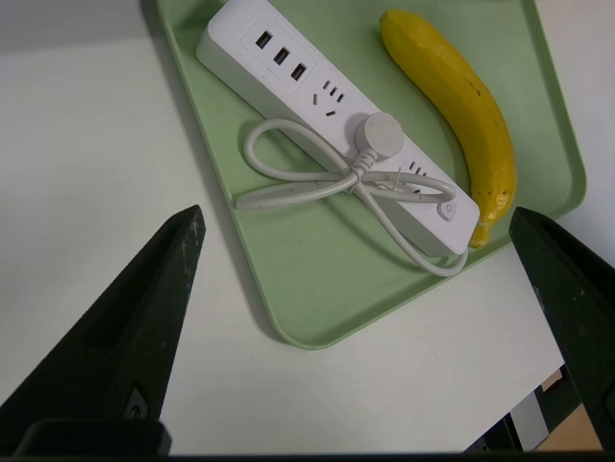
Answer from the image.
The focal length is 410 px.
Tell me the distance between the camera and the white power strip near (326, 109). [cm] From the lens, the white power strip near (326, 109) is about 26.9 cm away.
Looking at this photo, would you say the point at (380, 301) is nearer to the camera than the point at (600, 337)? No
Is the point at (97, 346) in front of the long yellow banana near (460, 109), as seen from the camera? Yes
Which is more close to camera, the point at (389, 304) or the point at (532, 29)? Looking at the point at (389, 304) and the point at (532, 29), what sits nearer the lens is the point at (389, 304).
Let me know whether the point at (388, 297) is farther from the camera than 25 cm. Yes
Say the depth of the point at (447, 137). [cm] The point at (447, 137) is at a depth of 35.7 cm.
